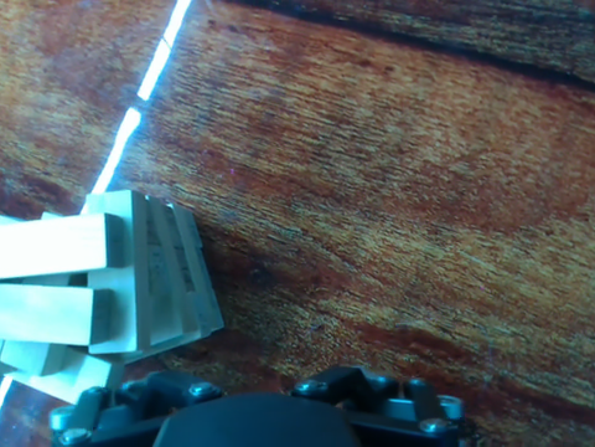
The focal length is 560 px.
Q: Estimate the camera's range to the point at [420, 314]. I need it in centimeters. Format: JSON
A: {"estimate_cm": 31.0}
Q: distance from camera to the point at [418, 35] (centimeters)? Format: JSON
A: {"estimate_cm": 32.8}
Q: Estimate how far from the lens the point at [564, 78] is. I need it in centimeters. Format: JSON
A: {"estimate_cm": 30.7}
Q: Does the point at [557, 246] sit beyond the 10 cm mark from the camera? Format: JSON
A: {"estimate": true}
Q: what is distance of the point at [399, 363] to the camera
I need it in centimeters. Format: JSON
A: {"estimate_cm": 30.9}
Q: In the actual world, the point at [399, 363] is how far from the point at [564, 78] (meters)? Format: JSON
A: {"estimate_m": 0.175}
